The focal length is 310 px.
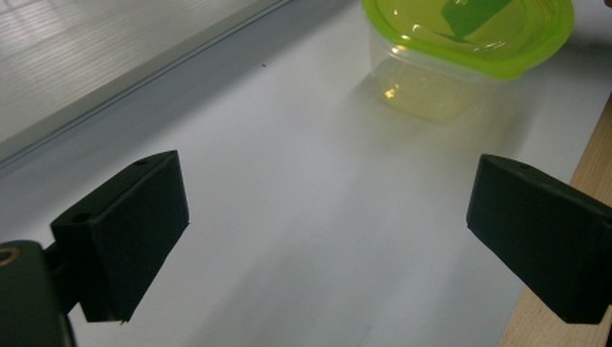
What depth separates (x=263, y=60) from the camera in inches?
8.85

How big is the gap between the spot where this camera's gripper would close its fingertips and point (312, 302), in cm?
6.0

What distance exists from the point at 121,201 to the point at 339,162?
4.86 inches

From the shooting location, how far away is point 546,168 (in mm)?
182

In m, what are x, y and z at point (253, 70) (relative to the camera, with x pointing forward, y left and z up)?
(0.219, 0.037, 0.072)

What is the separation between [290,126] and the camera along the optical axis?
191 millimetres

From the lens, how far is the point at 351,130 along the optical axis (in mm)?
191

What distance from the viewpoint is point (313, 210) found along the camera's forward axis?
0.527 feet

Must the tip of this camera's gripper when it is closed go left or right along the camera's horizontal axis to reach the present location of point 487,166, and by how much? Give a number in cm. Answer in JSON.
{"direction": "right", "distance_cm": 4.0}

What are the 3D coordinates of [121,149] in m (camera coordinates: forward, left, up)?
(0.177, 0.105, 0.014)

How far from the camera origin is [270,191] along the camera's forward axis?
166 mm

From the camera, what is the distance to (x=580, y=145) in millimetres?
193

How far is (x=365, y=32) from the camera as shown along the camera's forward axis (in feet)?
0.817

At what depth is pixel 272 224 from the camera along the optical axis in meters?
0.155

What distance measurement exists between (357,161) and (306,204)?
0.133 feet

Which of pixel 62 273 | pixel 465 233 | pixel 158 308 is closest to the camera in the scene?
pixel 62 273

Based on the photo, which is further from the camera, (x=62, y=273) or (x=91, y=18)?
(x=91, y=18)

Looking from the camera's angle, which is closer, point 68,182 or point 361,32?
point 68,182

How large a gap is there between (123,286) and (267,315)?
73 mm

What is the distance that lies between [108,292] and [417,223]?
135 mm

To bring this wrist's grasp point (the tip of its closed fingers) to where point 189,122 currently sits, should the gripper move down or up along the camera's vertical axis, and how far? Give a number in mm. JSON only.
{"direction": "up", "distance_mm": 33}

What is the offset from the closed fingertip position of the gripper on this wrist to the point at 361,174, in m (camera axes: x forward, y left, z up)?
(0.063, -0.021, 0.002)

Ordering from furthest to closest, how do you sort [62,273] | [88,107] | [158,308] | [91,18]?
[91,18], [88,107], [158,308], [62,273]

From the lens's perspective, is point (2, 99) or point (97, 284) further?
point (2, 99)

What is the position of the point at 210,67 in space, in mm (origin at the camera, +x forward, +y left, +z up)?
(218, 67, 74)

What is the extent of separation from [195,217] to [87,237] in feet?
0.305

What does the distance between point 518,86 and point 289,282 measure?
0.211 m
